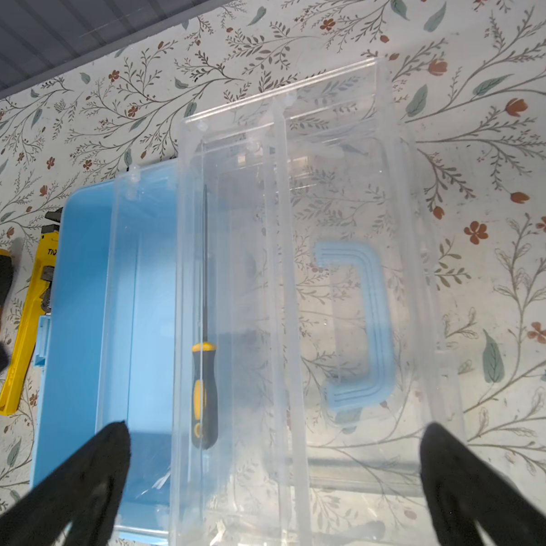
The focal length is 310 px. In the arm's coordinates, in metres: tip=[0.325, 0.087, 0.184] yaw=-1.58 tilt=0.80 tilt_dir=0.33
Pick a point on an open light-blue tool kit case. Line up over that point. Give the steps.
Open light-blue tool kit case: pixel (75, 307)
Spot straight below the gripper: (339, 389)
Offset right in the picture ≈ -0.222 m
Offset up in the picture ≈ 0.064 m
Picture right, in the arm's axes = (cos(yaw), sin(yaw)) = (cos(-1.58), sin(-1.58)) = (-0.009, -1.000)
Picture up, in the arm's axes = (-sin(yaw), cos(yaw)) = (1.000, -0.009)
Move = offset right · picture right + offset up · picture up = -0.222 · (-0.009, -1.000) + 0.064 · (1.000, -0.009) = (0.066, 0.221) m
New position = tip + move = (0.325, 0.087) + (0.066, 0.221) = (0.391, 0.308) m
Length of the move = √(0.066² + 0.221²) = 0.231 m
Lined up already (within 0.02 m)? 0.231 ≥ 0.02, so no
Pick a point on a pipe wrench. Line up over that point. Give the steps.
Pipe wrench: pixel (31, 312)
Spot straight below the gripper: (339, 389)
Offset right in the picture ≈ -0.358 m
Offset up in the picture ≈ 0.074 m
Picture right, in the arm's axes = (cos(yaw), sin(yaw)) = (cos(-1.58), sin(-1.58)) = (-0.009, -1.000)
Picture up, in the arm's axes = (-sin(yaw), cos(yaw)) = (1.000, -0.009)
Move = offset right · picture right + offset up · picture up = -0.358 · (-0.009, -1.000) + 0.074 · (1.000, -0.009) = (0.077, 0.357) m
New position = tip + move = (0.325, 0.087) + (0.077, 0.357) = (0.402, 0.444) m
Length of the move = √(0.077² + 0.357²) = 0.365 m
Lined up already (within 0.02 m)? 0.365 ≥ 0.02, so no
